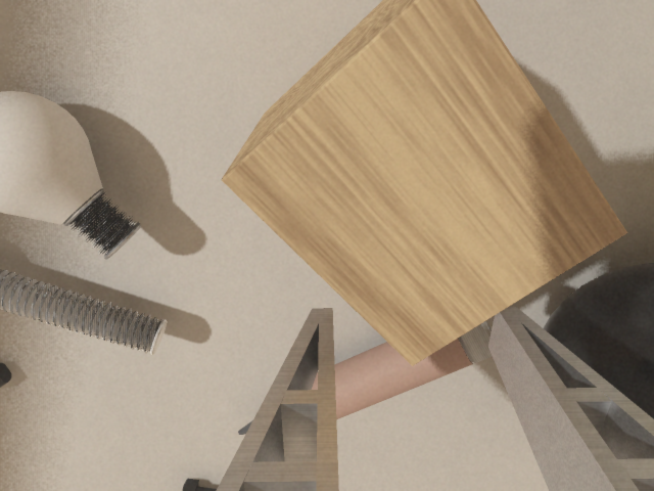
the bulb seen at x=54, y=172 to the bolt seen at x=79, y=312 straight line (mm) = 49
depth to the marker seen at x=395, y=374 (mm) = 147
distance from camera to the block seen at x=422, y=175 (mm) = 76
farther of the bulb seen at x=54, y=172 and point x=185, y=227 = point x=185, y=227
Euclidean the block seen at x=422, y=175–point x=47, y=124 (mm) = 88
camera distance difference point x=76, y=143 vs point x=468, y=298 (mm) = 27
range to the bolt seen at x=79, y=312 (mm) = 139
